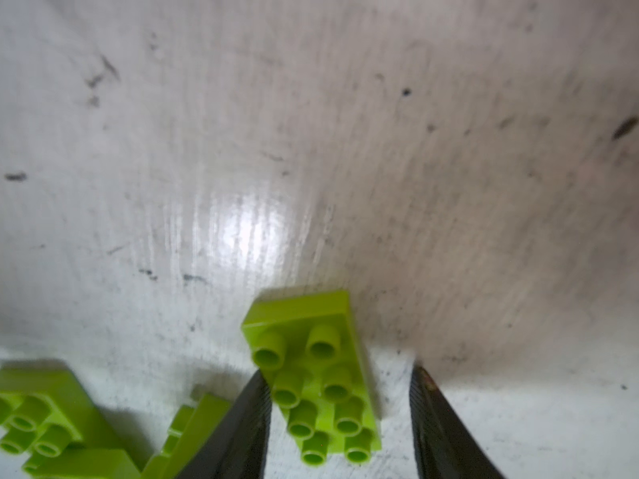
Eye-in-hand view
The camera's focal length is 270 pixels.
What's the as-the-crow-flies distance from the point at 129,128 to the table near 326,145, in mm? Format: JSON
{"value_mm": 50}
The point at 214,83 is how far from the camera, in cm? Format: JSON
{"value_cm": 6.5}
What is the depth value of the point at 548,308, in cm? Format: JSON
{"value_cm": 8.1}
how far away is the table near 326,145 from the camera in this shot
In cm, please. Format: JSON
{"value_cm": 6.8}
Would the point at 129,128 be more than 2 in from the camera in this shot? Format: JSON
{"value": true}
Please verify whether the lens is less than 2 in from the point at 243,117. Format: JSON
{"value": false}
